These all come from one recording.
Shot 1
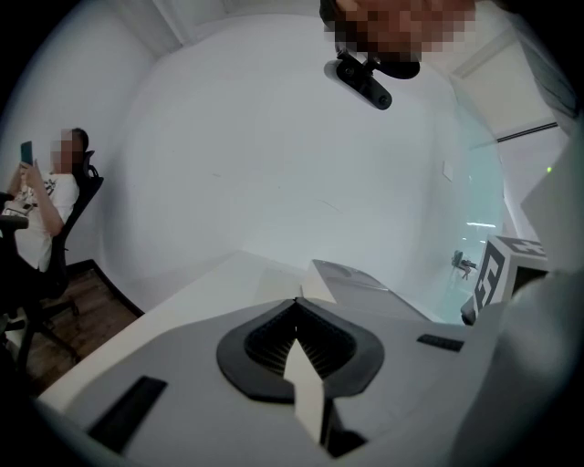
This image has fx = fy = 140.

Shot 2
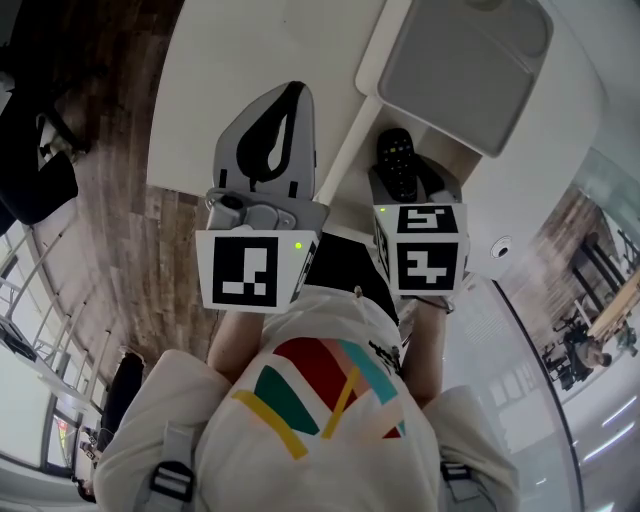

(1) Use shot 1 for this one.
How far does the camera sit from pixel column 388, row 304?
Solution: 19.8 centimeters.
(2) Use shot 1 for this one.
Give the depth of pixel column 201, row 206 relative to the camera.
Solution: 49.0 centimeters.
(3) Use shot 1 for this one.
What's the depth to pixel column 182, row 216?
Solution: 49.3 centimeters.
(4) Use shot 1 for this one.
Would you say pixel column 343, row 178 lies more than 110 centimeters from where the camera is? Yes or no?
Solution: No.
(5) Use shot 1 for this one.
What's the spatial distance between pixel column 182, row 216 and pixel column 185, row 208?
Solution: 3.8 centimeters.
